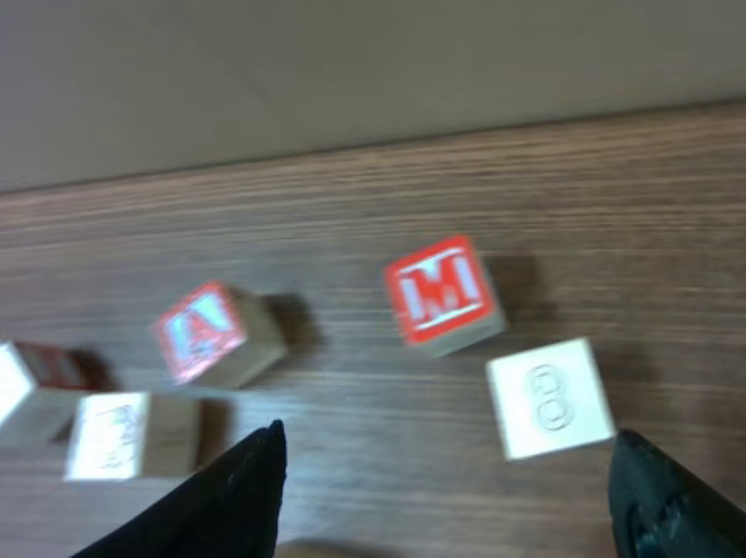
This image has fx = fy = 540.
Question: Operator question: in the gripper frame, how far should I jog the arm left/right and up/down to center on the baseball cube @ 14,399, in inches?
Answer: left by 6.8in, then down by 2.7in

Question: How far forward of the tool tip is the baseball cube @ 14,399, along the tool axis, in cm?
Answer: approx. 9.7cm

